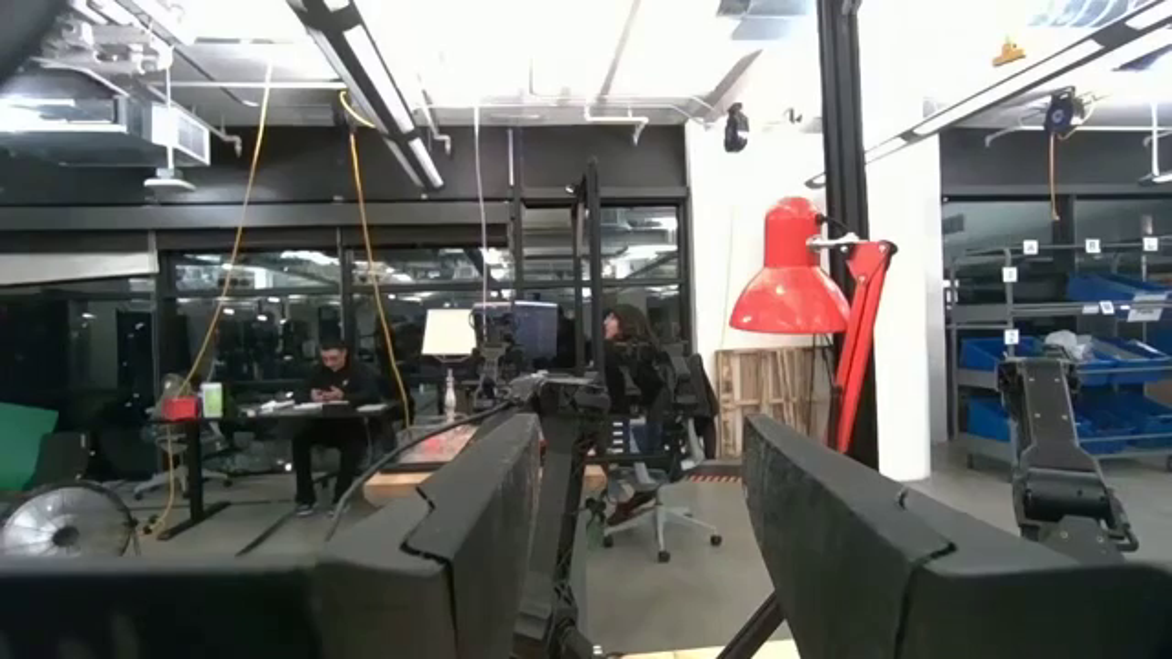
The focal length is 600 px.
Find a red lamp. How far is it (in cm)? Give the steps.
Position in the image: (792, 302)
Opposite edges: (737, 305), (872, 336)
Span in the image = sqrt((872 - 737)^2 + (336 - 305)^2) = 139 px
Real span: about 13.3 cm
Distance = focal length * real span / span in the image = 600 * 13.3 / 139 = 57.4 cm
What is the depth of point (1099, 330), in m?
4.64
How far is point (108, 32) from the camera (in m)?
3.48
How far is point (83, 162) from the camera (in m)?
4.65
